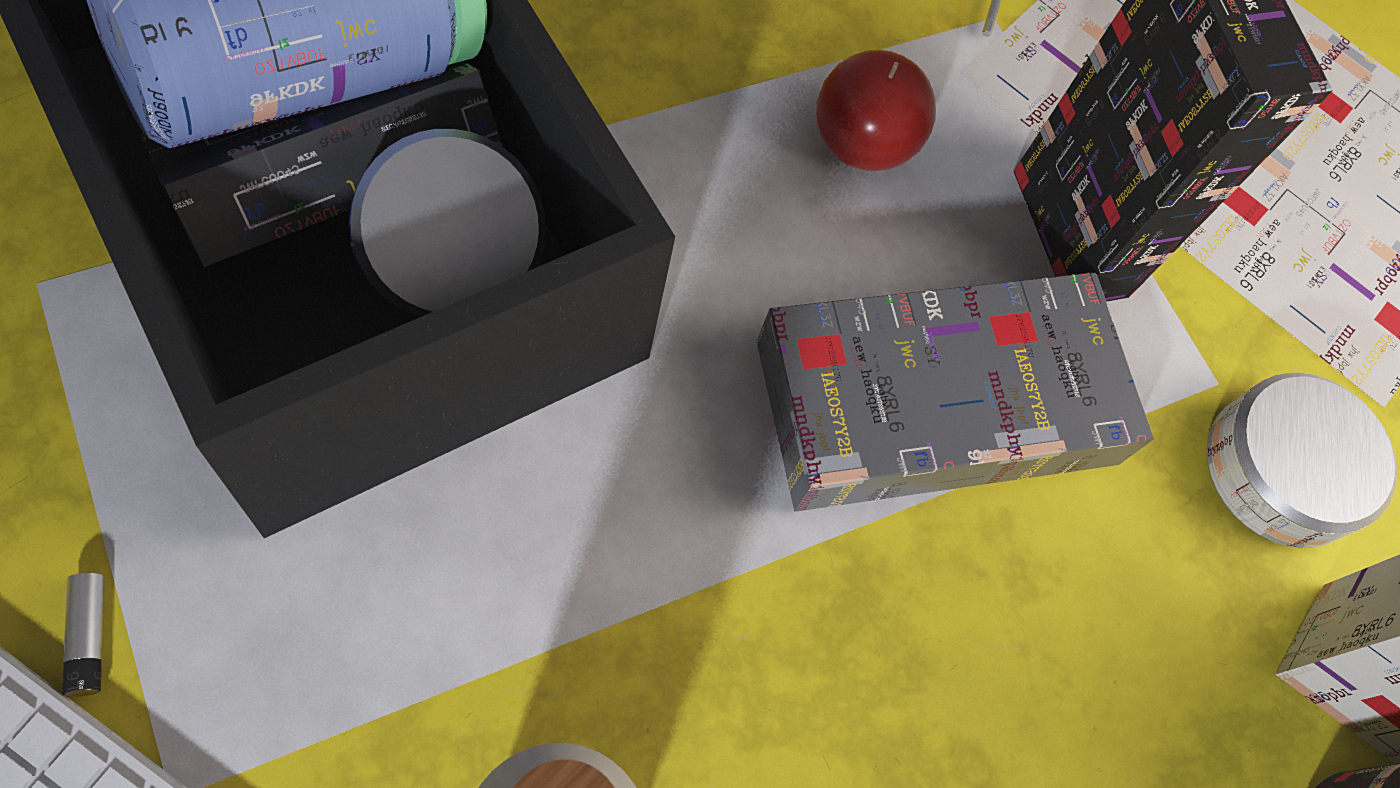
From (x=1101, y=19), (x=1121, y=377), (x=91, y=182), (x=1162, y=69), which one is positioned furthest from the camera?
(x=1101, y=19)

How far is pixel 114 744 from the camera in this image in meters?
0.486

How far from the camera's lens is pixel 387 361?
0.452 m

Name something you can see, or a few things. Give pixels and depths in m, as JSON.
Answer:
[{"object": "can", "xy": [1301, 461], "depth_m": 0.585}]

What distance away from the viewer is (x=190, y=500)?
1.777 ft

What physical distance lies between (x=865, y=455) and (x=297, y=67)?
29.7 centimetres

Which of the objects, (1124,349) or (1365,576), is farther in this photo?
(1124,349)

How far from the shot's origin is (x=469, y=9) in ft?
1.696

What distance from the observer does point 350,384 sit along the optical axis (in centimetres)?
45.2

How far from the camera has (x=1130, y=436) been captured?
573mm

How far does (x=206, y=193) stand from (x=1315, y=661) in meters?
0.539

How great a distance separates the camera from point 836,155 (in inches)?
25.20

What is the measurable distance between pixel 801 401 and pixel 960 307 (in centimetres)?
9.8

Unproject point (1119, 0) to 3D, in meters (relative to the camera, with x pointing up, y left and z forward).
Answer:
(0.243, -0.259, 0.735)

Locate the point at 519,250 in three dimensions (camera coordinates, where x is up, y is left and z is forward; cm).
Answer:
(6.4, 8.1, 53.4)

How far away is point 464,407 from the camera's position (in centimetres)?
52.9

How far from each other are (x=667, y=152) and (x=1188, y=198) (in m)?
0.266

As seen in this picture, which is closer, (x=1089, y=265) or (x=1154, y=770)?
(x=1154, y=770)
